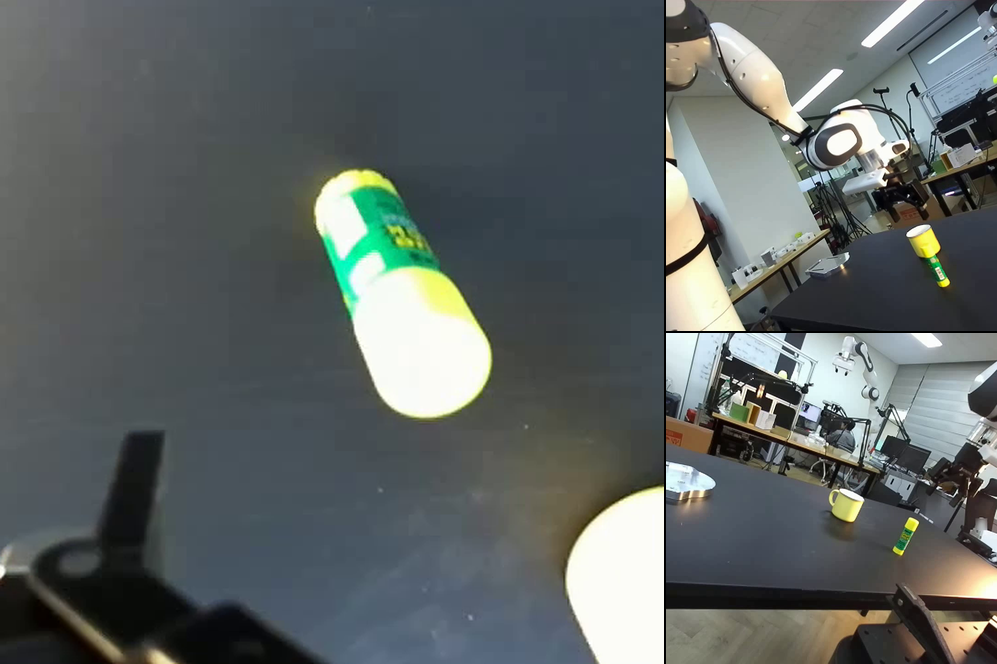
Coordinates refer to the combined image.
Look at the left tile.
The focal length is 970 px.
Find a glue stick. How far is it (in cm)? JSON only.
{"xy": [398, 283], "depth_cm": 27.4}
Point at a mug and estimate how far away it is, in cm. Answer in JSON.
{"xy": [651, 588], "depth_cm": 38.3}
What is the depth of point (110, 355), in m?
0.38
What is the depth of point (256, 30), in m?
0.32
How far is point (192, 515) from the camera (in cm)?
41.6
